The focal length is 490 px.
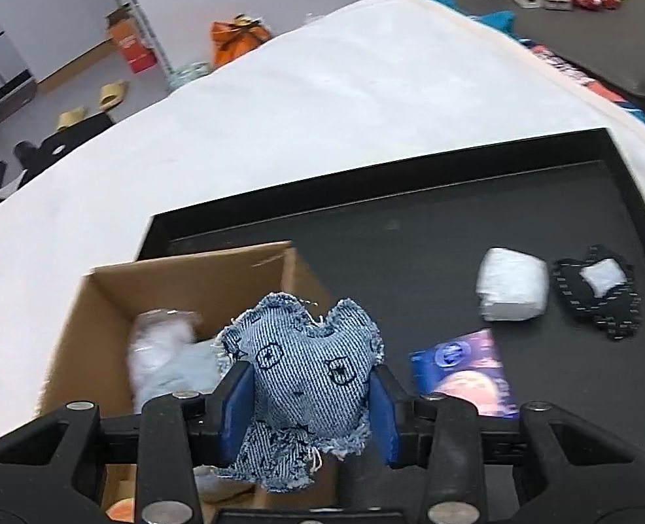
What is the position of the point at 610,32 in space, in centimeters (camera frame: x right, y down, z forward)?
(38.7, -30.5, 51.5)

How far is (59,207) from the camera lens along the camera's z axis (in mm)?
568

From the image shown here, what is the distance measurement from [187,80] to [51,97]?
54.32 inches

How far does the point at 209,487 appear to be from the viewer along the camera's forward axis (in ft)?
0.755

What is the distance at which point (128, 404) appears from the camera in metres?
0.304

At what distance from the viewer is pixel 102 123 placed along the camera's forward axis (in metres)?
1.238

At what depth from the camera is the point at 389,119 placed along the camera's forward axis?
463mm

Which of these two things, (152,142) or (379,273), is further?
(152,142)

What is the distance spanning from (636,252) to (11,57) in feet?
10.835

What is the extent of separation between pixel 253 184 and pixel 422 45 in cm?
26.8

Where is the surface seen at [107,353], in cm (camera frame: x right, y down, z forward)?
(-14.1, 6.1, 29.5)

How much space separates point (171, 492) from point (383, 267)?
0.974 ft

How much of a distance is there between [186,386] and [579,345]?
0.764 feet

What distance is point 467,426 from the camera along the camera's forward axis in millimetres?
83

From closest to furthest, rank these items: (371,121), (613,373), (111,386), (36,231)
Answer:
(613,373)
(111,386)
(371,121)
(36,231)

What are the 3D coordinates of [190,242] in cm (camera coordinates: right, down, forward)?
(-11.9, -1.8, 42.7)

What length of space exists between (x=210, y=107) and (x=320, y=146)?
0.206 metres

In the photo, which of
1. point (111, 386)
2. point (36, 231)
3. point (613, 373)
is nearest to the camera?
point (613, 373)

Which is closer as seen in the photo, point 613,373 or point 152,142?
point 613,373

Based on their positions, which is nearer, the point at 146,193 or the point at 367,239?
the point at 367,239

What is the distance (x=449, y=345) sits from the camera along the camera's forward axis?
0.276 m

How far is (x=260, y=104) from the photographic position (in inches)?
21.87

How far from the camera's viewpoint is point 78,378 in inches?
10.47
